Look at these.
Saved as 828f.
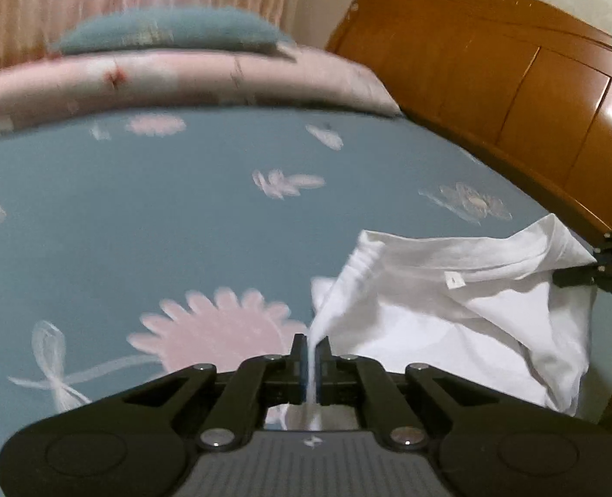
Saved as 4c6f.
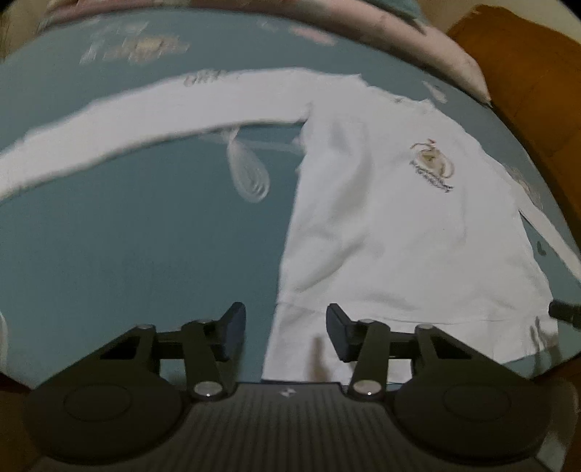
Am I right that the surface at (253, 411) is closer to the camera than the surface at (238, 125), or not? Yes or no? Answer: yes
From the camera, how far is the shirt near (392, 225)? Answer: 26.1 centimeters
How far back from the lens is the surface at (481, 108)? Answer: 78.0 centimeters
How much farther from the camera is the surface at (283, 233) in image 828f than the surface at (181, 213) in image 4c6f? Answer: 17.5 centimeters
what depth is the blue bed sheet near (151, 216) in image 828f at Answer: 36.7 centimeters
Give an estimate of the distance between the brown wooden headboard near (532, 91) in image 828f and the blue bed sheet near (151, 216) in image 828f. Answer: 101.6 centimeters
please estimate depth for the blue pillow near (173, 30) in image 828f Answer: 68.9 centimeters
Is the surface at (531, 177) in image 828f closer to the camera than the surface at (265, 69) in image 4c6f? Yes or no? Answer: no
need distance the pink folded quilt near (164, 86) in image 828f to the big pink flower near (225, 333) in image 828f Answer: 73.2 centimeters
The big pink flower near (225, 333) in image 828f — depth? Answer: 25.8 centimeters
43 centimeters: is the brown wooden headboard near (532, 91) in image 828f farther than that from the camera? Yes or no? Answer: yes
